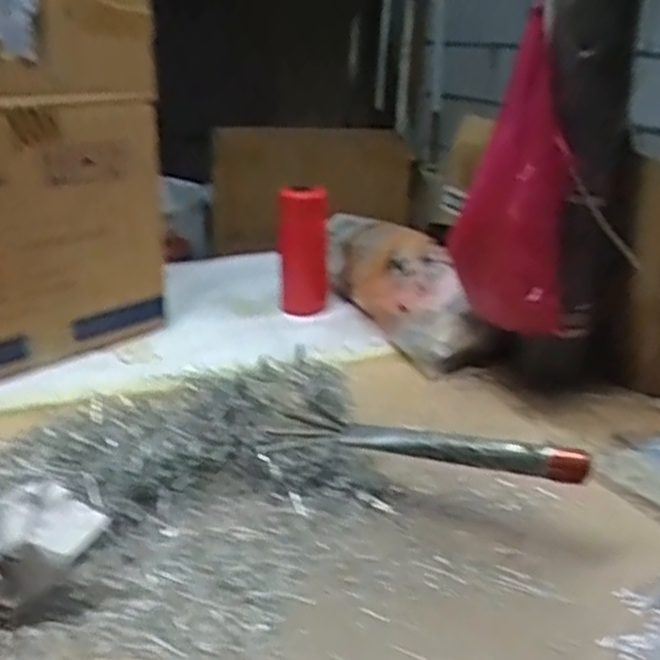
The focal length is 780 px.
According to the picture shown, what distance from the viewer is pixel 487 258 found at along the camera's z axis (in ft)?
2.609

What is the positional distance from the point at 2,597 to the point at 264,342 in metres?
0.552

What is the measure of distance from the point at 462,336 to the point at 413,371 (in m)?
0.074

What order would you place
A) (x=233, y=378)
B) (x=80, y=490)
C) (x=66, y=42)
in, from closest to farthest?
(x=80, y=490) < (x=233, y=378) < (x=66, y=42)

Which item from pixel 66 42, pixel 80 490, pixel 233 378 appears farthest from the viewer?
pixel 66 42

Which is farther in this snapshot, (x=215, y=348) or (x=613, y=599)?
(x=215, y=348)

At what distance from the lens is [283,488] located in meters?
0.663

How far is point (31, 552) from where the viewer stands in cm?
51.7

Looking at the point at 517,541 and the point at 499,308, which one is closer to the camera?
the point at 517,541

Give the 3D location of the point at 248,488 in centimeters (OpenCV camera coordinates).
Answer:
(-7.0, 13.6, 66.6)

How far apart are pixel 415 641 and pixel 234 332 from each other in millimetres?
618

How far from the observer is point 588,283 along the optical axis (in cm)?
86.8

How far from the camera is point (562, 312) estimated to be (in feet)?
2.678

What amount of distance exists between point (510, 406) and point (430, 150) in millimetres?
1896

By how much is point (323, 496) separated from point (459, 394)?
273mm

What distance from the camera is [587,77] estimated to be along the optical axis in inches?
29.18

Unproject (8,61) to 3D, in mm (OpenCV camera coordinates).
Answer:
(-325, -271, 789)

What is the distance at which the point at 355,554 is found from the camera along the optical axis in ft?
1.970

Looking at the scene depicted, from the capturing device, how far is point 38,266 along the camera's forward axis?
87.1 centimetres

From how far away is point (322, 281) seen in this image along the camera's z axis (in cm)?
106.1

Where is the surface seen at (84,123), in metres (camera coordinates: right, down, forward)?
(-0.272, -0.229, 0.867)

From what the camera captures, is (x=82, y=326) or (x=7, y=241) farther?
(x=82, y=326)

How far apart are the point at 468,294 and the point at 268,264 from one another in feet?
1.403
